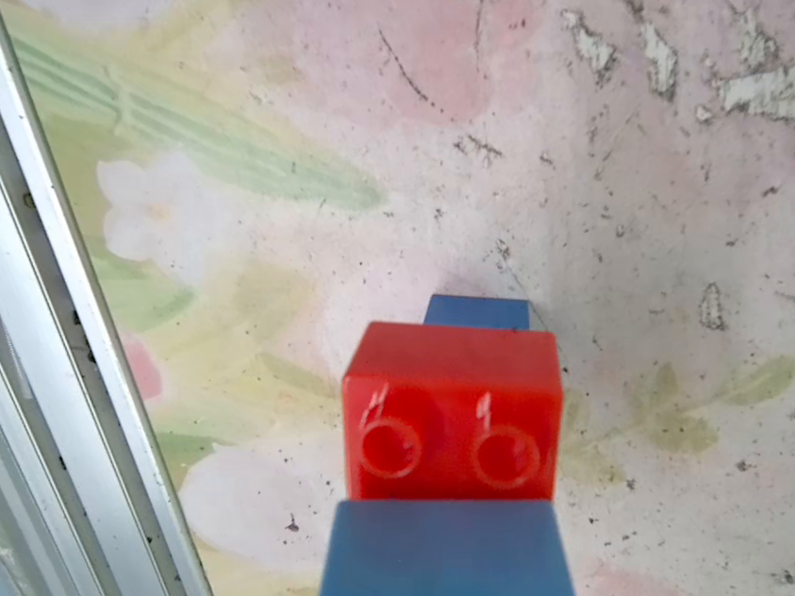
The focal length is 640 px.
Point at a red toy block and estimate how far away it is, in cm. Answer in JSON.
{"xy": [453, 398], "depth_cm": 9.3}
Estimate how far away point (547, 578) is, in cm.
8.1
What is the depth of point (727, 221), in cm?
18.9
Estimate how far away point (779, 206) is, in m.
0.186
